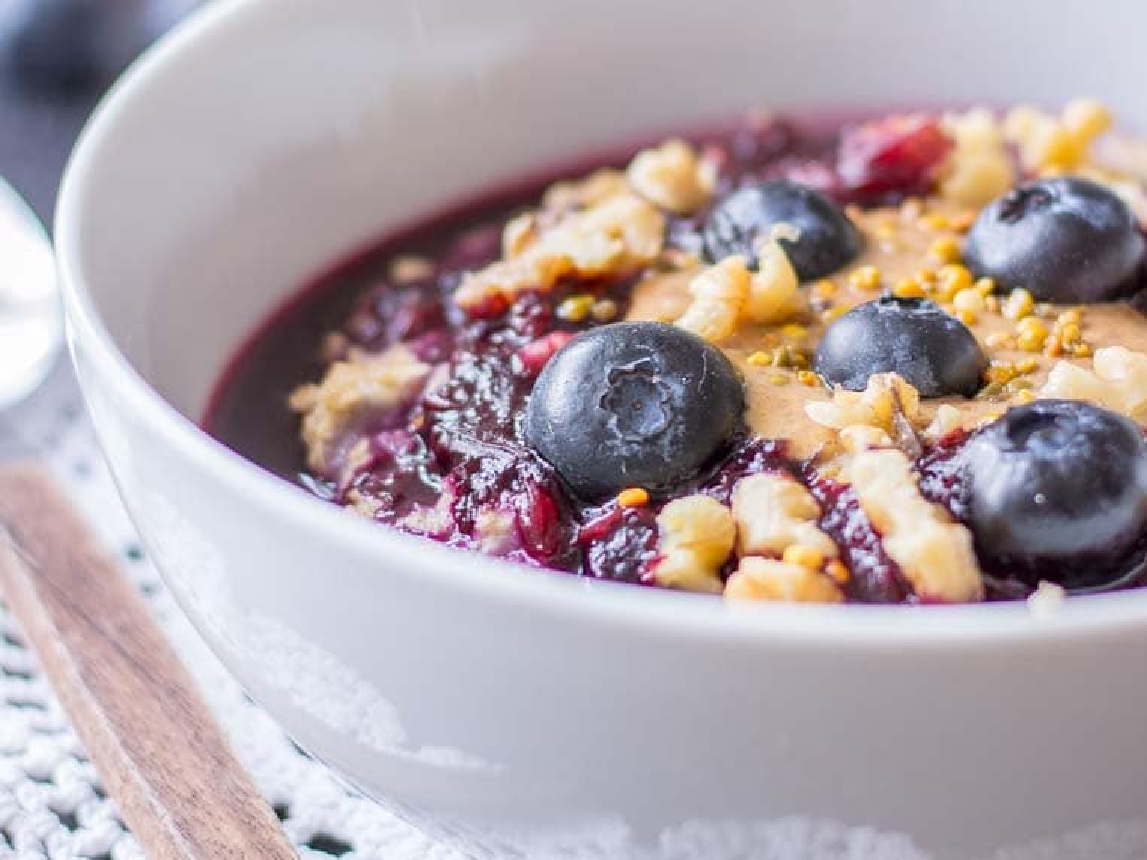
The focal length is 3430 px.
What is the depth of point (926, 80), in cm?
30.1
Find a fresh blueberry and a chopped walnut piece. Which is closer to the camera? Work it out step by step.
Fresh blueberry: at (632, 408), depth ≈ 24.0 cm
Chopped walnut piece: at (569, 246), depth ≈ 26.7 cm
Comparison: 24.0 < 26.7
Answer: fresh blueberry
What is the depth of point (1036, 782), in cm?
21.2
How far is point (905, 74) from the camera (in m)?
0.301
